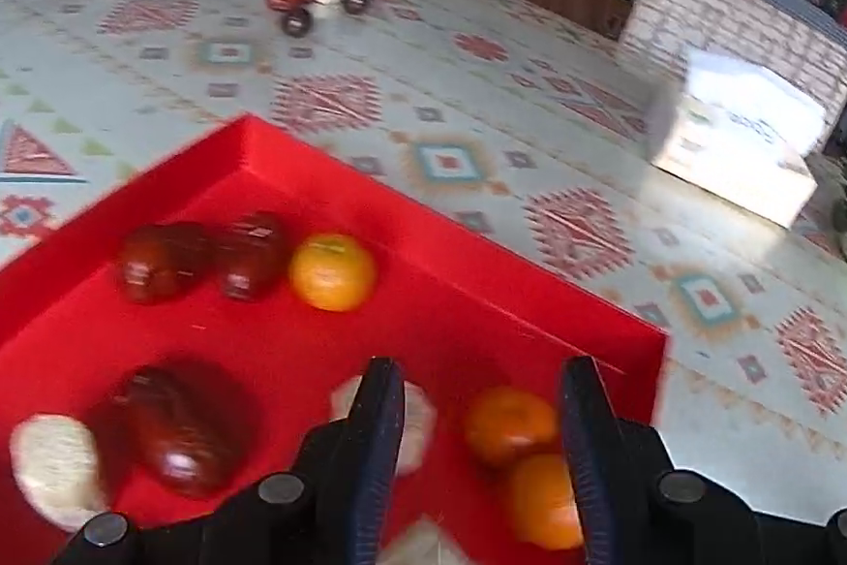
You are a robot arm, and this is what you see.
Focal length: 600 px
width of the orange at [330, 266]?
Answer: 3.6 cm
